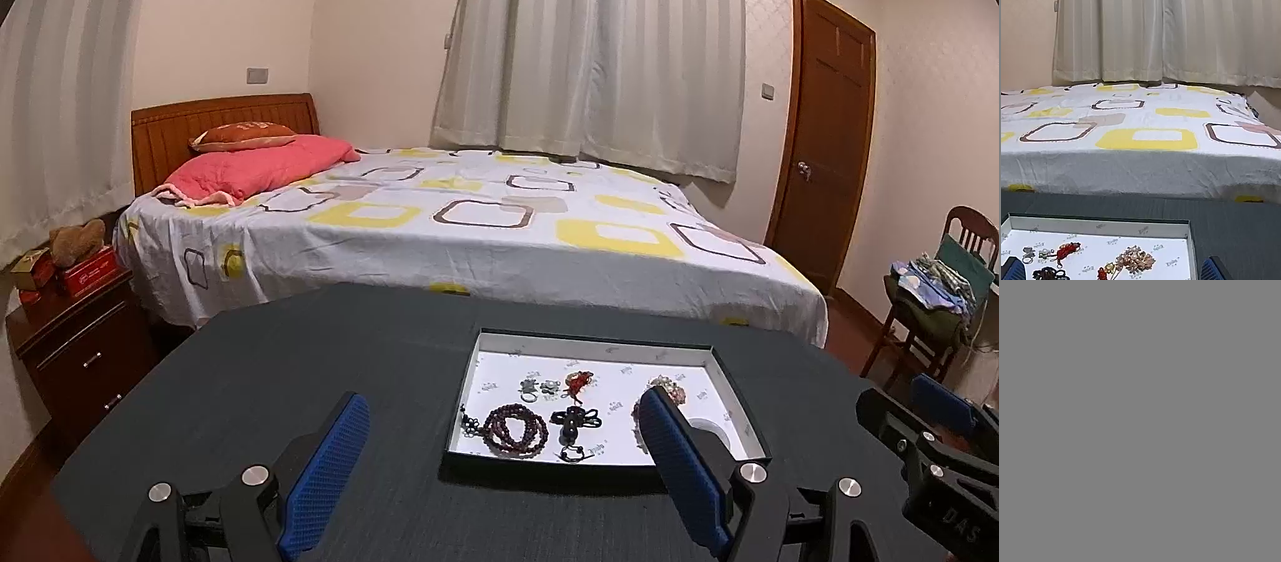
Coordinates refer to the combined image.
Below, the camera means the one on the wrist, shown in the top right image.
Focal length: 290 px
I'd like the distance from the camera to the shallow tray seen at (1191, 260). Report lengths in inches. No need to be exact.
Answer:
15 inches
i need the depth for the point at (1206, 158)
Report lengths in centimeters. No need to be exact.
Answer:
65 centimeters
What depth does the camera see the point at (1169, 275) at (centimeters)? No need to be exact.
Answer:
38 centimeters
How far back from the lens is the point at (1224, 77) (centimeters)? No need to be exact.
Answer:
189 centimeters
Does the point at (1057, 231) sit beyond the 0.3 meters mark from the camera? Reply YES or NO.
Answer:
YES
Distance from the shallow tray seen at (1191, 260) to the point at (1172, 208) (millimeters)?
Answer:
211 millimeters
